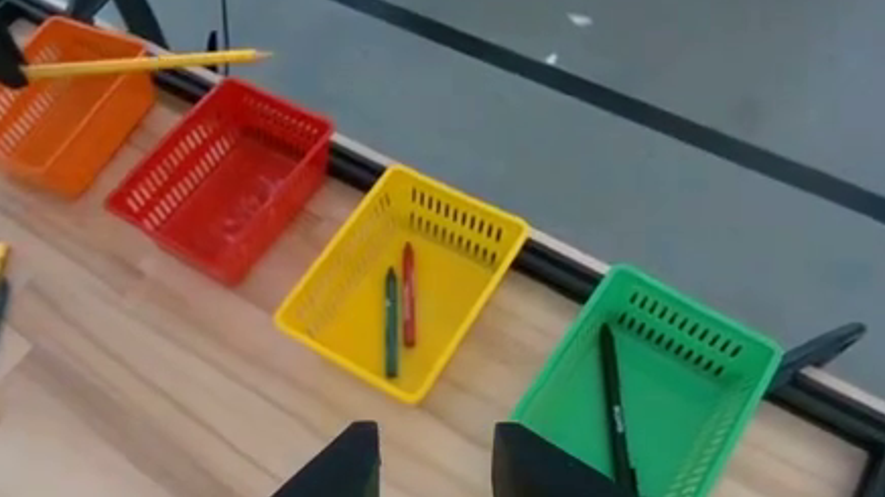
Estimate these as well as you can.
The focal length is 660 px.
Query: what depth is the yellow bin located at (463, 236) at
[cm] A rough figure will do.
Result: 49
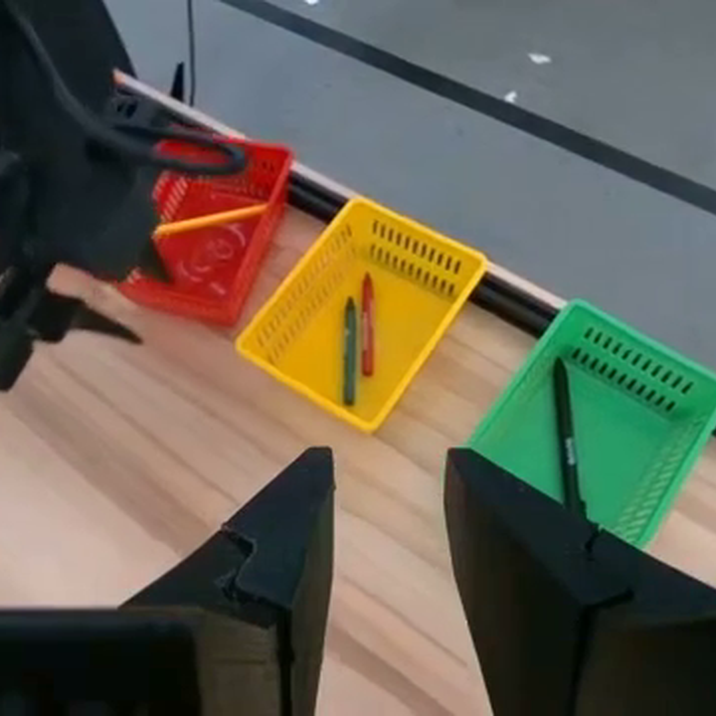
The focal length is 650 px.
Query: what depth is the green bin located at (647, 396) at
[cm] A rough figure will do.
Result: 44
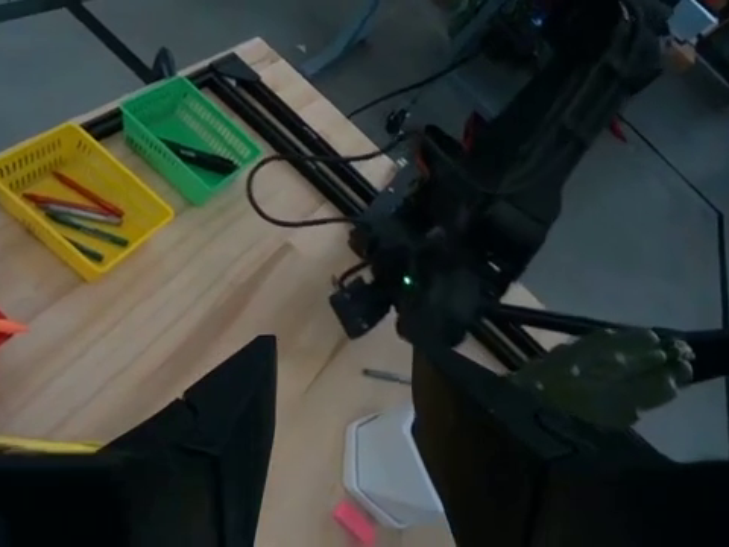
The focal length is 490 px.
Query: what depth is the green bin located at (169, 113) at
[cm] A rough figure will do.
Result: 66
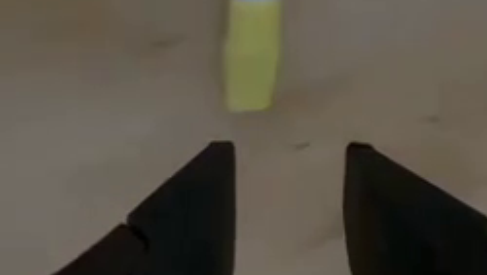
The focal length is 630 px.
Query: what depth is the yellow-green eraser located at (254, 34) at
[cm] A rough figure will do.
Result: 14
